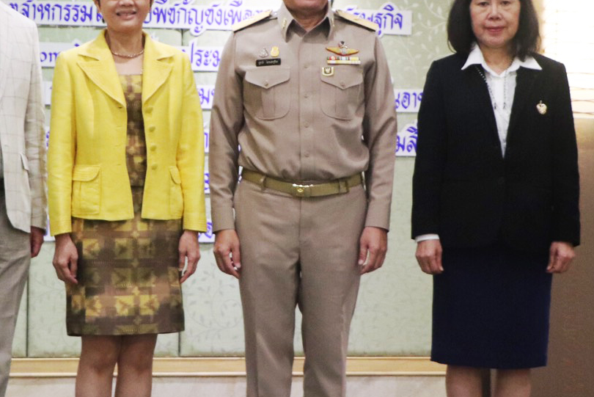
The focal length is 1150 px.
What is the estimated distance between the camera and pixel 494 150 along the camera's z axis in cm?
352

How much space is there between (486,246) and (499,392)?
1.51 ft

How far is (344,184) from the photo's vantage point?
138 inches

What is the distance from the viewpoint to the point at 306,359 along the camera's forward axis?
355 centimetres

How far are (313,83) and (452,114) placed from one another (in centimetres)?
44

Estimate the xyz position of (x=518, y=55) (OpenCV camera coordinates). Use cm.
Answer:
(68, -44, 361)

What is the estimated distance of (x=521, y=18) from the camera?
3.59 metres

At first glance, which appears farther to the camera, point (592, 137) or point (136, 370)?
point (592, 137)

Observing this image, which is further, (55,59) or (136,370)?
(55,59)

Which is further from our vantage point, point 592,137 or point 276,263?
point 592,137

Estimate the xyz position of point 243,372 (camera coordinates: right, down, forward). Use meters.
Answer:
(-0.22, 0.73, 4.87)

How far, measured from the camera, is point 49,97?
15.9 feet

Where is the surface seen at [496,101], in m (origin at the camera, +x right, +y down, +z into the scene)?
(0.61, -0.30, 3.56)

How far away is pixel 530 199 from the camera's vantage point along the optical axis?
3.52 meters

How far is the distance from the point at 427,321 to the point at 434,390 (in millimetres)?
292

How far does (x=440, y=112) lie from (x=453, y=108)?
43 mm

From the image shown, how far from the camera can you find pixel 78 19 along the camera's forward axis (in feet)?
15.5

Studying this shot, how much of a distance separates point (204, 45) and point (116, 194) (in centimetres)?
163

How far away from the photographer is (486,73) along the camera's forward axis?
141 inches

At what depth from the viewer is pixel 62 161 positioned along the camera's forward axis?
3285mm

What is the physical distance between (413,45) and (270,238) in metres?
1.75
